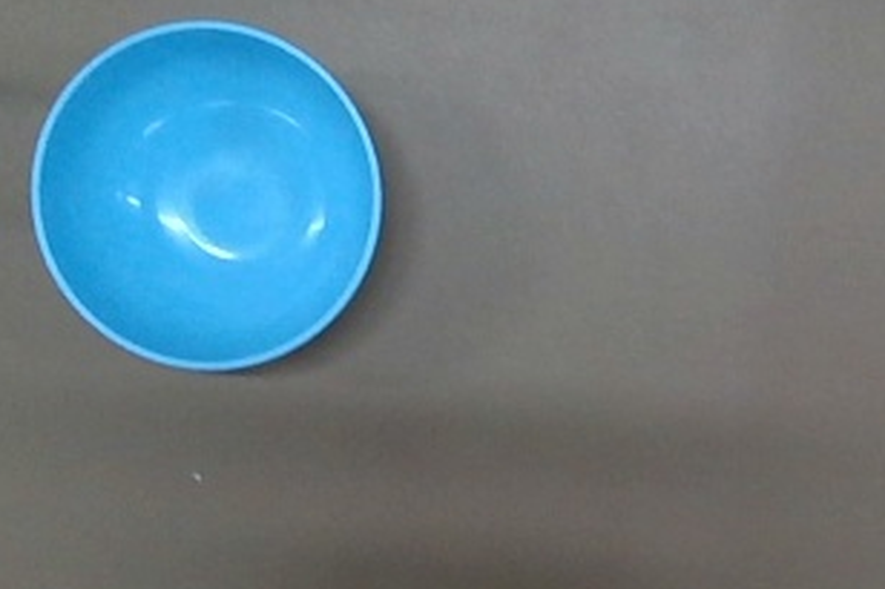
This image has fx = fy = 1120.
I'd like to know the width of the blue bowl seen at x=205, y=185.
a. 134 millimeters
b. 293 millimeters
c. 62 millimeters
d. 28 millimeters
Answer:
a. 134 millimeters
